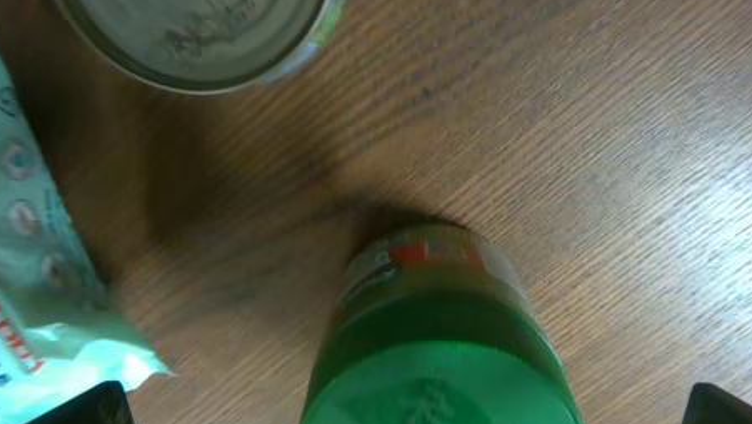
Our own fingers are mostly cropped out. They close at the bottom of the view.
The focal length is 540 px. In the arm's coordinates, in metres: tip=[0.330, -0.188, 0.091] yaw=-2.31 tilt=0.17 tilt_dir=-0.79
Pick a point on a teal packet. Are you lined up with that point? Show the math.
Teal packet: pixel (20, 333)
Going straight down, the gripper lands at: (409, 359)
Error right in the picture ≈ -0.107 m
Error up in the picture ≈ -0.012 m (as if seen from straight overhead; perspective puts the point's pixel above the landing spot)
Picture right, in the arm's axes = (cos(yaw), sin(yaw)) = (cos(-2.31), sin(-2.31)) = (-0.674, -0.739)
Picture up, in the arm's axes = (-sin(yaw), cos(yaw)) = (0.739, -0.674)
Move = error right · picture right + error up · picture up = -0.107 · (-0.674, -0.739) + (-0.012) · (0.739, -0.674) = (0.063, 0.087) m
Goal = tip + move = (0.330, -0.188) + (0.063, 0.087) = (0.393, -0.101) m
Distance to move = √(0.063² + 0.087²) = 0.107 m
Lined up (within 0.02 m)? 0.107 ≥ 0.02, so no
